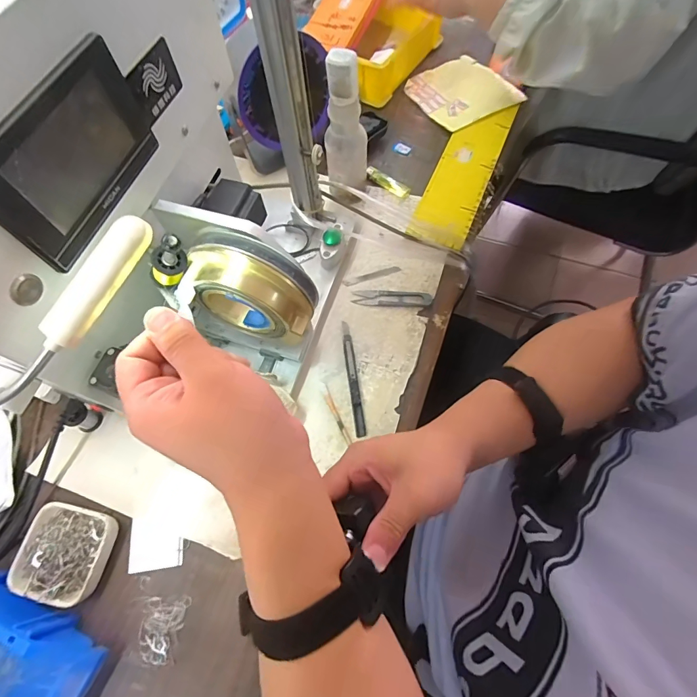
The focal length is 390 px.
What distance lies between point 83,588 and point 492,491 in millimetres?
424

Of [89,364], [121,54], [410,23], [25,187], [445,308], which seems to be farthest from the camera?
[410,23]

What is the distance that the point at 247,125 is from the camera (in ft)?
1.724

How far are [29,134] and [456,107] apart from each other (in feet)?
2.000

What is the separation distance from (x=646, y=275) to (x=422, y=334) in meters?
1.166

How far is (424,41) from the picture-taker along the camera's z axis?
71.7cm

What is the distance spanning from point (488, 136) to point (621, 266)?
3.117 ft

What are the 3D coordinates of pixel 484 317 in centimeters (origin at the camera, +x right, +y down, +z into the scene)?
(42.0, -9.8, 121.2)

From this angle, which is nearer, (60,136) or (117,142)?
(60,136)

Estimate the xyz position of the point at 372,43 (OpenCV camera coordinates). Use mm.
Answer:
(52, -691, 859)

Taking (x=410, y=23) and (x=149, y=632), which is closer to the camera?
(x=149, y=632)

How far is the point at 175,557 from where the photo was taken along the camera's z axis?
0.396m

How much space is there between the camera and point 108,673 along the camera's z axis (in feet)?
1.156

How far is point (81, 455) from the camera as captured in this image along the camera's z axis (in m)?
0.440

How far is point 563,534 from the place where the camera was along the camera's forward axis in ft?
1.028

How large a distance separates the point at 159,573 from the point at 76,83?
42.8 centimetres

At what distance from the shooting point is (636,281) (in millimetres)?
1259

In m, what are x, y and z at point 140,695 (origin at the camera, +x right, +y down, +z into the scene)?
(-0.190, 0.316, 0.355)

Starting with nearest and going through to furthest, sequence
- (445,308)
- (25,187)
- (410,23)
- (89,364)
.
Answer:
(25,187)
(89,364)
(445,308)
(410,23)

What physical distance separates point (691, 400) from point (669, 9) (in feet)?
1.666

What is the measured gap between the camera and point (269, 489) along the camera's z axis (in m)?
0.212

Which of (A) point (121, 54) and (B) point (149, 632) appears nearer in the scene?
(A) point (121, 54)

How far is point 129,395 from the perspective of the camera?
0.730ft
